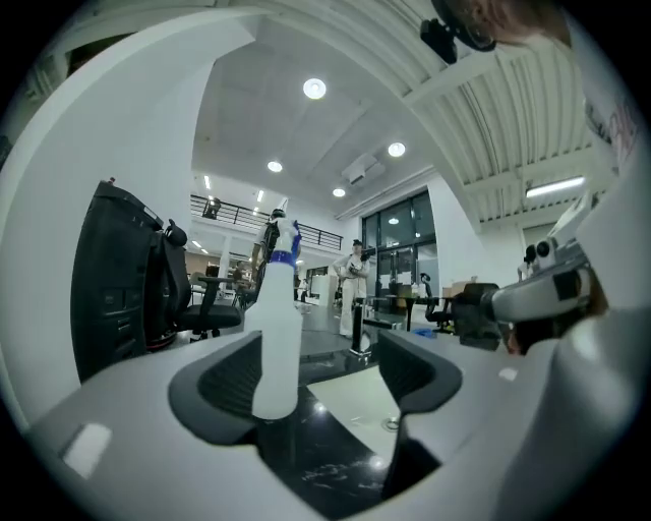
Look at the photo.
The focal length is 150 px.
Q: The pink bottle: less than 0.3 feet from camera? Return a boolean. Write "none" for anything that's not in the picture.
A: none
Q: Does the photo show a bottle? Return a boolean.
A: True
